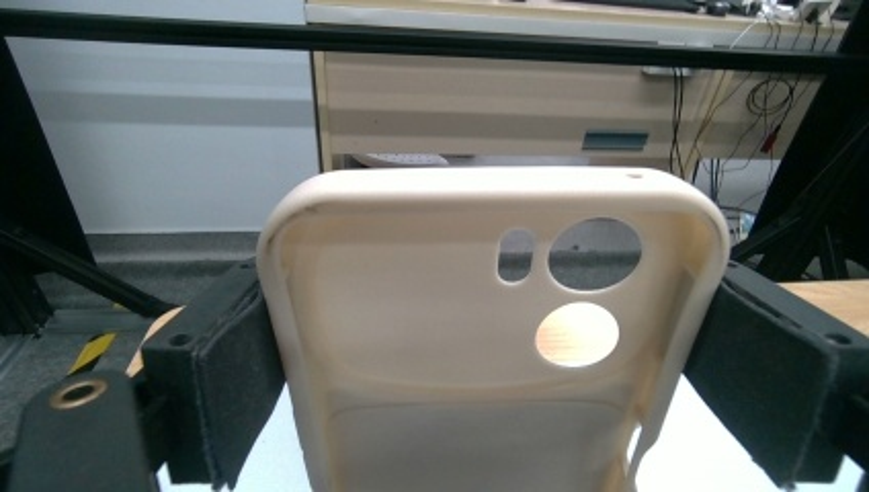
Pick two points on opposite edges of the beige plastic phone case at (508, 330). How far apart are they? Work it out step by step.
Real span ≈ 7.5 cm
Endpoints: (275, 330), (695, 330)
Span in pixels = 695 − 275 = 420 px
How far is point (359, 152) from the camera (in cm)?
134.1
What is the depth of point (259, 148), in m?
1.246
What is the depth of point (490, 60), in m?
1.221
